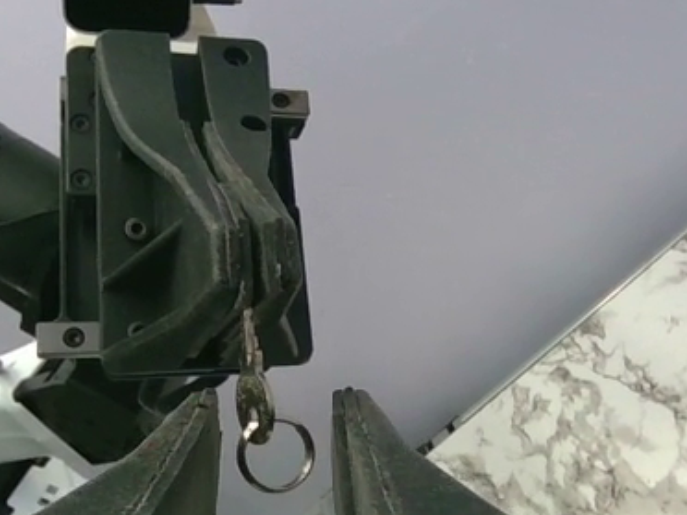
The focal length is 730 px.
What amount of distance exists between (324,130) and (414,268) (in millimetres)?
166

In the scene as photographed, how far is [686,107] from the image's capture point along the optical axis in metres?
0.716

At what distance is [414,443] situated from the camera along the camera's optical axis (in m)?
0.800

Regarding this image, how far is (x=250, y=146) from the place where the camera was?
0.187m

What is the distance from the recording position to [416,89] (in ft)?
2.237

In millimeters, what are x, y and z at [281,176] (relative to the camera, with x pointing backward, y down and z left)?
(-241, -27, 21)

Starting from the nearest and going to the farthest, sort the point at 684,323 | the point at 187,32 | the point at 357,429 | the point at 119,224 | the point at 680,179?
the point at 357,429 < the point at 119,224 < the point at 187,32 < the point at 684,323 < the point at 680,179

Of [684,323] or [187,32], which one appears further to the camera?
[684,323]

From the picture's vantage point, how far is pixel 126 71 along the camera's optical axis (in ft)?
0.676

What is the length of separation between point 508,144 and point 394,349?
0.235m

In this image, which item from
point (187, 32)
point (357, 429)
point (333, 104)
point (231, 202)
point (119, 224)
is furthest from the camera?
point (333, 104)

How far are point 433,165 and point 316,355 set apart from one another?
22.7cm

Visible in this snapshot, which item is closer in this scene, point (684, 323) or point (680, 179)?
point (684, 323)

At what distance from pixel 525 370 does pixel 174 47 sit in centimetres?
56.0

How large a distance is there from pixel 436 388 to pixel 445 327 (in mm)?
72

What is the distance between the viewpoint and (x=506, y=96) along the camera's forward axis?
2.276 feet

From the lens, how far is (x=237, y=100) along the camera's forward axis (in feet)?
0.681

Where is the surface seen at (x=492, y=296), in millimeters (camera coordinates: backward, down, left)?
(-754, 41, -153)

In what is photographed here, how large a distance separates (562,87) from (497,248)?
0.162m

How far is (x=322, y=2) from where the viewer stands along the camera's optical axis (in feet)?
2.132

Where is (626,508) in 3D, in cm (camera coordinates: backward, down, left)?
(-51.5, 18.1, -20.4)

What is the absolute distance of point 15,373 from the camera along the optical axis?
0.372 meters

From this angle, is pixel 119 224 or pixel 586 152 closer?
pixel 119 224
